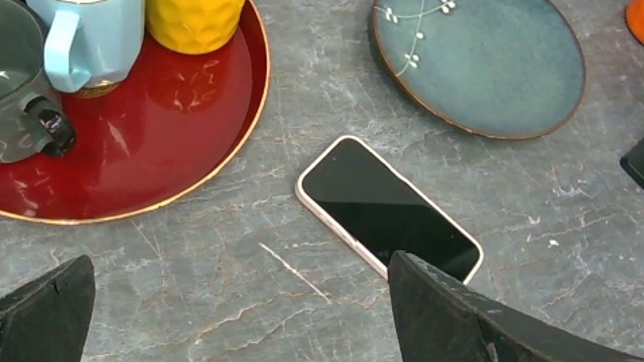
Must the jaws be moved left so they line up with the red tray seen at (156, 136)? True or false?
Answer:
True.
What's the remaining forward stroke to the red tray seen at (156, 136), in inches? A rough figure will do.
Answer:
9 in or so.
